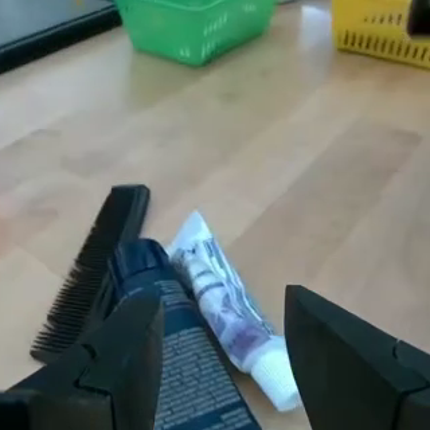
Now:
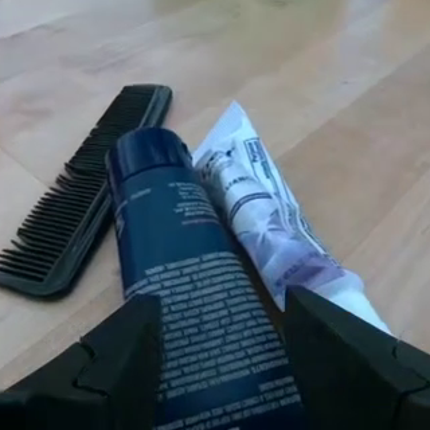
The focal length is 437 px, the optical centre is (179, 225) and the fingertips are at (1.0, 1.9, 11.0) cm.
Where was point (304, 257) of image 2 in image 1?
[245, 329]
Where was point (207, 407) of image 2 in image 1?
out of view
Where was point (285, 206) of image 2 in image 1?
[233, 288]
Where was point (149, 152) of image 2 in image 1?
[138, 259]
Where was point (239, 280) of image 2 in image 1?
[205, 346]
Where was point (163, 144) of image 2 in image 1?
[147, 252]
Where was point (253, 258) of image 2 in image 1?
[213, 330]
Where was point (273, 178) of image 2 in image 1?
[225, 267]
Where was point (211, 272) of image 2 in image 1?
[186, 342]
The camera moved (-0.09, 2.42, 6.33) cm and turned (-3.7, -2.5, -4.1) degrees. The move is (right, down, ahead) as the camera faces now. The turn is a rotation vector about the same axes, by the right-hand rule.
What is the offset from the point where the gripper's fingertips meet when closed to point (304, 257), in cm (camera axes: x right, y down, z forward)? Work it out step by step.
In image 1: (245, 329)
Lens distortion: small
With the camera's turn undone = (245, 329) rotated by (3.7, 2.5, 4.1) degrees = (257, 305)
Shift in y = 305 - 257 = 48 px
Pixels from centre = 305 - 225 = 80 px
Depth = (focal length · move down - pixels from centre · move ahead) / shift = (437 · 2.42 - 80 · 6.33) / 48 = (1057.54 - 506.4) / 48 = 551.14 / 48 = 11.5 cm
Right of the camera = (x - centre x) · depth / focal length = (304 - 179) · 11.5 / 437 = 3.3 cm
Down from the camera = (y - centre y) · depth / focal length = (257 - 225) · 11.5 / 437 = 0.8 cm
From the fingertips = (right, down, depth) - fingertips = (3.3, 0.8, 11.5) - (1.0, 1.9, 11.0) = (2.3, -1.1, 0.5) cm
Between the fingers? maybe
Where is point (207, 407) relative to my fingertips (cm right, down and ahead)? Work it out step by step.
In image 1: out of view, so can't triangulate
Depth by eye ≈ 9.9 cm
Right of the camera = (x - centre x) · depth / focal length = (207 - 179) · 9.9 / 437 = 0.6 cm
Down from the camera = (y - centre y) · depth / focal length = (407 - 225) · 9.9 / 437 = 4.1 cm
From the fingertips = (right, down, depth) - fingertips = (0.6, 4.1, 9.9) - (1.0, 1.9, 11.0) = (-0.4, 2.2, -1.1) cm
Between the fingers? maybe
